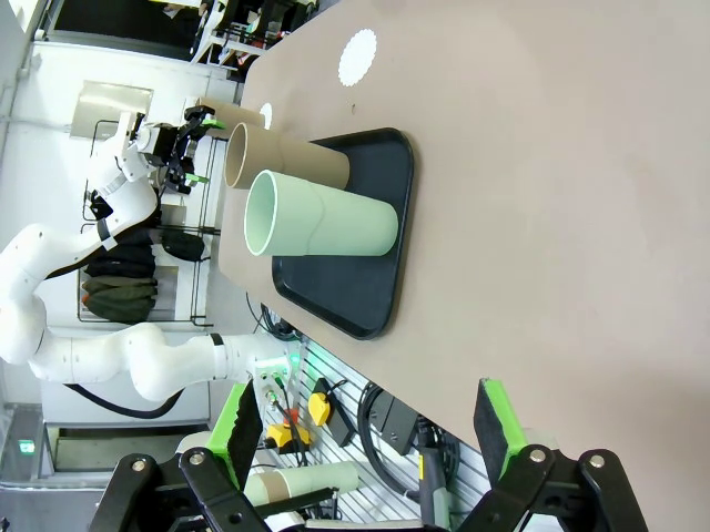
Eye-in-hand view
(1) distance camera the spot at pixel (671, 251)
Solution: ~0.2 m
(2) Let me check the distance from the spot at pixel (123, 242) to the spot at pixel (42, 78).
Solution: ~2.0 m
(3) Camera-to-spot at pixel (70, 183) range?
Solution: ~3.3 m
